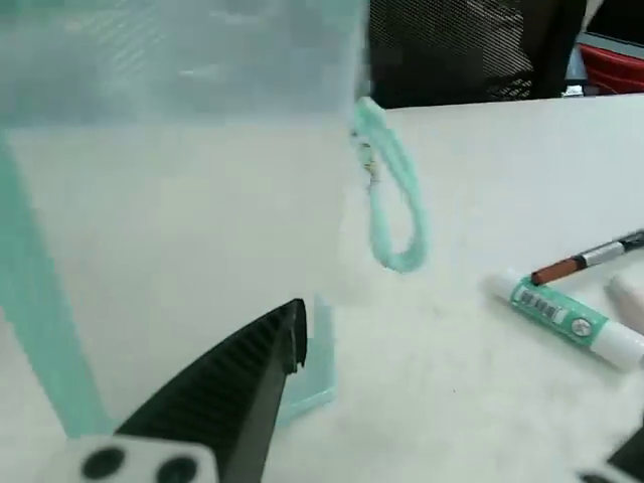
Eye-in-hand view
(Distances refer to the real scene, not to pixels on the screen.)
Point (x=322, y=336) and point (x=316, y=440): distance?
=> 6.5 centimeters
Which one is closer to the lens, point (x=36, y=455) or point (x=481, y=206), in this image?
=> Point (x=36, y=455)
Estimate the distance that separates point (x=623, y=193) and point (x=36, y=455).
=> 43.0 centimeters
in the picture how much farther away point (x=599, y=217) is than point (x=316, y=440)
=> 8.0 centimeters
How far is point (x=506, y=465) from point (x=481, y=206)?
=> 19.0 centimeters
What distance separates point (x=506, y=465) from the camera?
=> 23.0 centimeters
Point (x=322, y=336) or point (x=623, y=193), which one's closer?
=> Point (x=322, y=336)
